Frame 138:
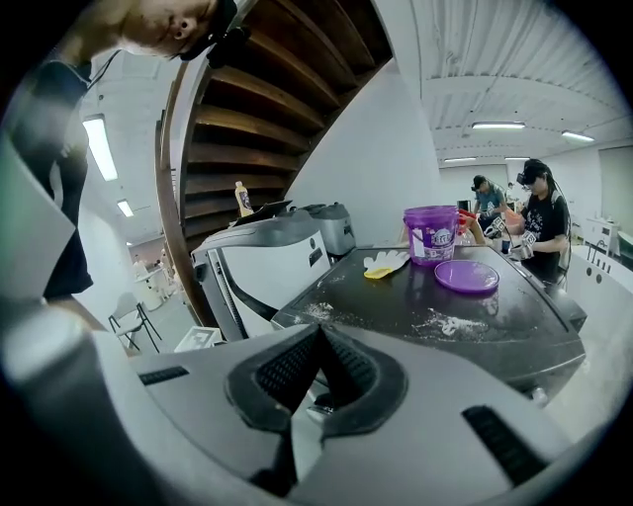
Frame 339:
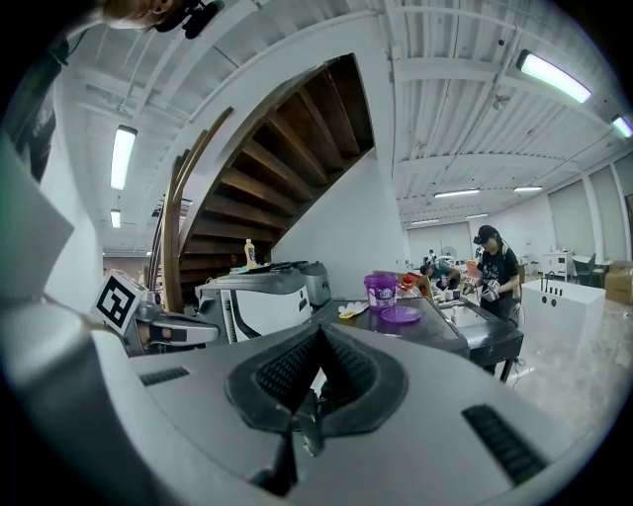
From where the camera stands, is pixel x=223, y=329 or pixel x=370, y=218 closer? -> pixel x=223, y=329
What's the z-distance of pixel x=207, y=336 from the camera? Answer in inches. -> 6.7
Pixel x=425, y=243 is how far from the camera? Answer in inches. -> 169.6
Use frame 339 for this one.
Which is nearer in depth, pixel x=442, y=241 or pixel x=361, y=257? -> pixel x=361, y=257
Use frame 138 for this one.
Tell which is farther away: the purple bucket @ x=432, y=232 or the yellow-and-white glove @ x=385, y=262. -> yellow-and-white glove
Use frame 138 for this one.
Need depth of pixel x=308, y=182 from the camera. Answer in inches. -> 65.4
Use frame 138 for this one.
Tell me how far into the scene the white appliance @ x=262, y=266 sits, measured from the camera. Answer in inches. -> 20.1
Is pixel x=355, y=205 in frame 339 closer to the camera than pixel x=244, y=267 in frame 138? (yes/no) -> no
